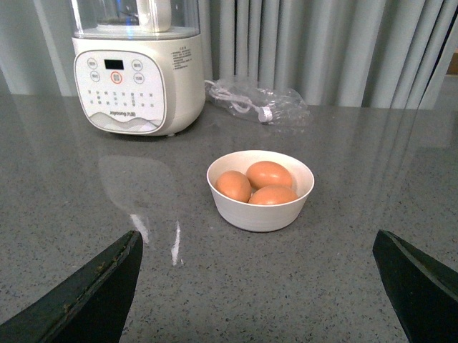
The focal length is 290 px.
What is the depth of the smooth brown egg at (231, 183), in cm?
34.1
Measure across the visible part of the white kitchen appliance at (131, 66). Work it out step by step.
Real size ~ 20.8 cm
Opposite edges: (74, 70), (201, 63)
Apparent size = sqrt((201 - 74)**2 + (70 - 63)**2) = 127 px
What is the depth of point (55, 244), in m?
0.29
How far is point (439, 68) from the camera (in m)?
0.64
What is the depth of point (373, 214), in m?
0.34
